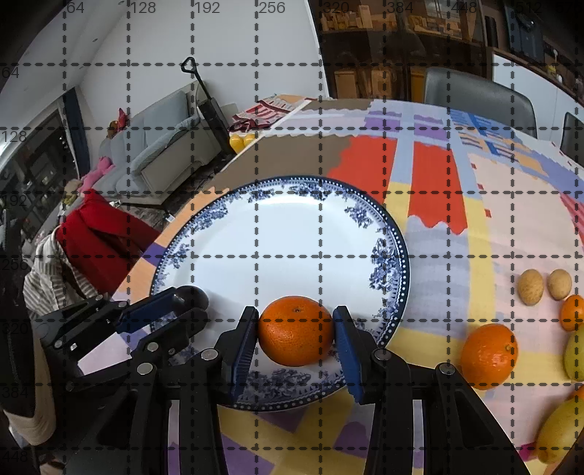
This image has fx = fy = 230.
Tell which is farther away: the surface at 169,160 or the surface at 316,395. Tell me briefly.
I'd go with the surface at 169,160.
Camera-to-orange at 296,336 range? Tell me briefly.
Maybe 103 millimetres.
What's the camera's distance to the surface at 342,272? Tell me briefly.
It's 160 millimetres away.
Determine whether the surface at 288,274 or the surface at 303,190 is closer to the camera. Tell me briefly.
Looks like the surface at 288,274.
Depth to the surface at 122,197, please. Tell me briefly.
Approximately 1818 millimetres.
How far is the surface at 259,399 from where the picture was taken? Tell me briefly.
Close to 108 millimetres.
